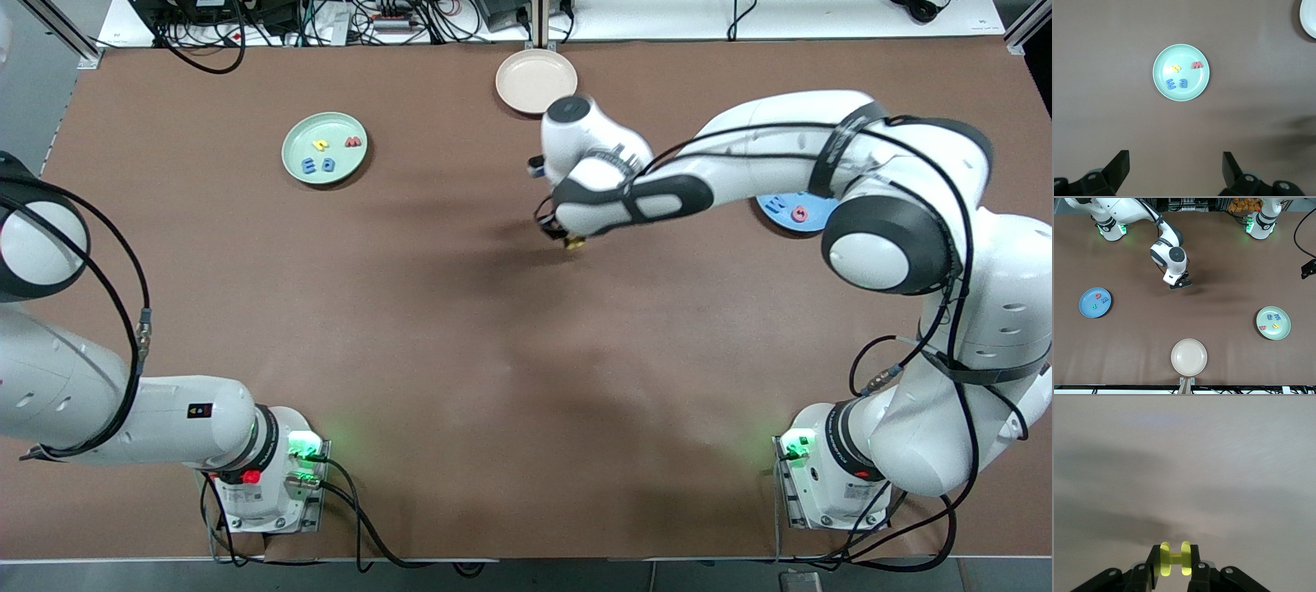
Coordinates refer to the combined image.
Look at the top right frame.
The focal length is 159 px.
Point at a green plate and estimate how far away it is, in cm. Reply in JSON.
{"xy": [1189, 92], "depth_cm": 58.4}
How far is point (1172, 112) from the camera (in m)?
0.604
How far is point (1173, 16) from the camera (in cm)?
55.3
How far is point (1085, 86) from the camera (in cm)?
60.1
